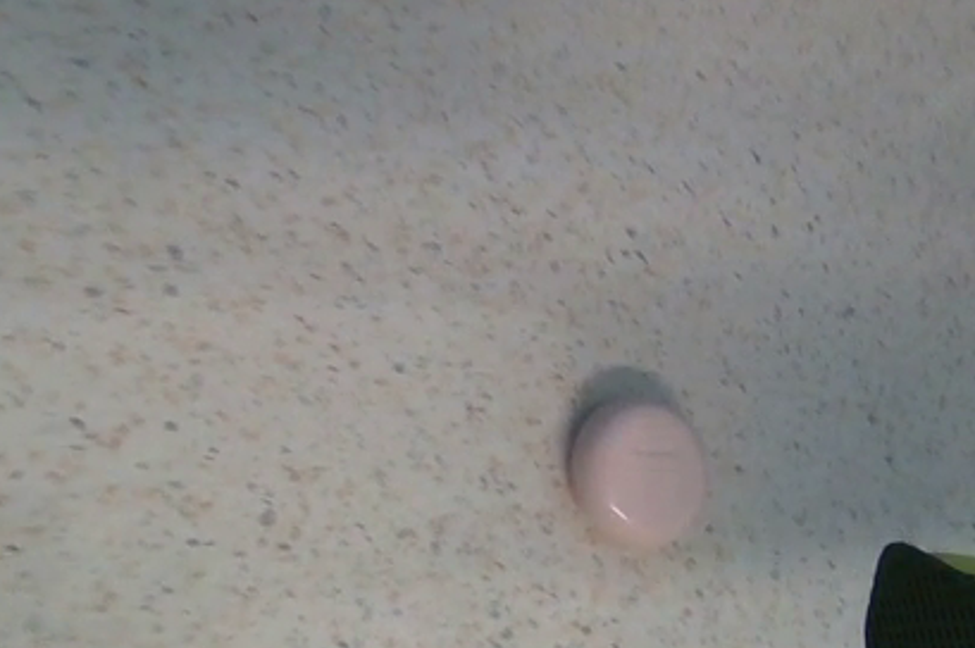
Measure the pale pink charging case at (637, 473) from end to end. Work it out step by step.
Real size: about 4.8 cm
Edge pixels: (637, 401), (637, 549)
Apparent size = 549 - 401 = 148 px
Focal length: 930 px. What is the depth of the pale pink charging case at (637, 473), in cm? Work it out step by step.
Distance = focal length * real size / apparent size = 930 * 4.8 / 148 = 30.2 cm
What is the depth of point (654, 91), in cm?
37.5
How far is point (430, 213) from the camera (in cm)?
32.1
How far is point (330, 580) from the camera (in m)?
0.275
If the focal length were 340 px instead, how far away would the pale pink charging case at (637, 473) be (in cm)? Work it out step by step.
Distance = focal length * real size / apparent size = 340 * 4.8 / 148 = 11.0 cm
